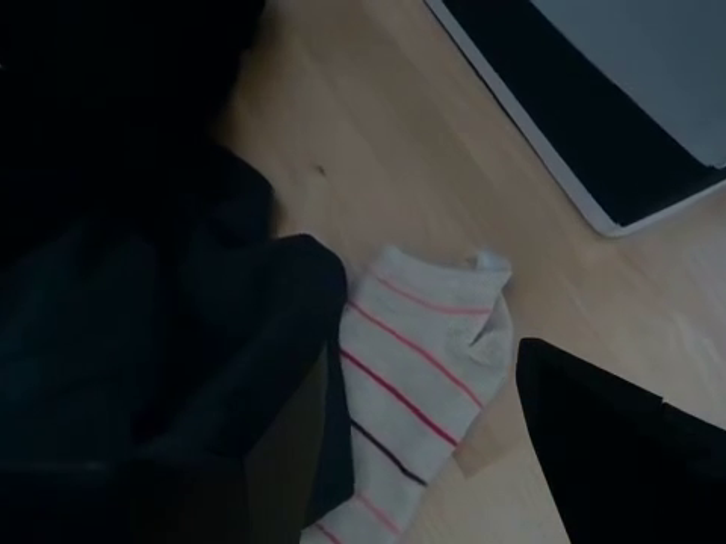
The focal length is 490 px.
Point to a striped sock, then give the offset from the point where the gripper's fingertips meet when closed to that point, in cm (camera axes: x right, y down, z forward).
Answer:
(416,358), offset (1.0, 1.9, 10.6)

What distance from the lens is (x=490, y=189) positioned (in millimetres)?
249

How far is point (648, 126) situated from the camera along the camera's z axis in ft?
0.537

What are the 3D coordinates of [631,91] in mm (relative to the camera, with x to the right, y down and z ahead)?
(90, -61, 161)

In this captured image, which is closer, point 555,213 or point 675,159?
point 675,159

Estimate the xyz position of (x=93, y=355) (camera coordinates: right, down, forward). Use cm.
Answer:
(-8.9, 2.8, 16.3)

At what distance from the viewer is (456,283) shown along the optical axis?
21.7 cm

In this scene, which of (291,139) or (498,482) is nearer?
(498,482)

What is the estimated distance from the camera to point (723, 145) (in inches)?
5.47

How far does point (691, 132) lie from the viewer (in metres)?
0.147

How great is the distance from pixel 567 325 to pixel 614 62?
116 millimetres

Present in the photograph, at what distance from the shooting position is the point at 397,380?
214 millimetres

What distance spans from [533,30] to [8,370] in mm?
223

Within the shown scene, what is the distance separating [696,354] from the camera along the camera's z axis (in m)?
0.222

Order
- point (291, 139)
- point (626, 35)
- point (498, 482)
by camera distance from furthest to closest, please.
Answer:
point (291, 139), point (498, 482), point (626, 35)

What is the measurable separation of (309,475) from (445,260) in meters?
0.162

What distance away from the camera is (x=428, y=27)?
283 mm

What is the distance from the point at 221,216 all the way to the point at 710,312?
0.233 metres
